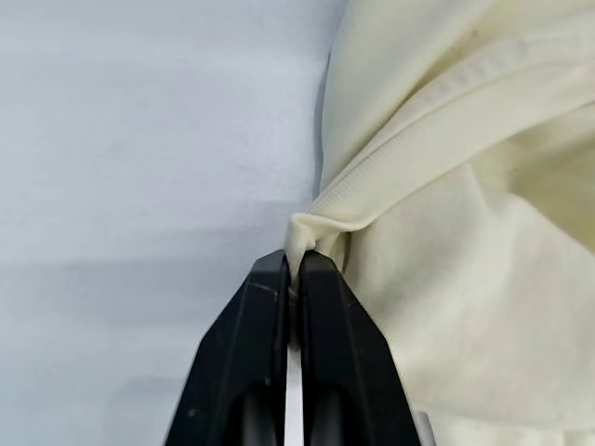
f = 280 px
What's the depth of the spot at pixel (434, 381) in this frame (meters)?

0.085 meters

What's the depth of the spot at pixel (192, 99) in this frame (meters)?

0.107 meters

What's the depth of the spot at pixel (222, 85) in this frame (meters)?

0.107 meters

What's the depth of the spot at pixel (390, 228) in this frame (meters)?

0.089 meters

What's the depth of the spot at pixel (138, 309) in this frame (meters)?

0.108 meters

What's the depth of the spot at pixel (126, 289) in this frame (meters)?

0.107 meters

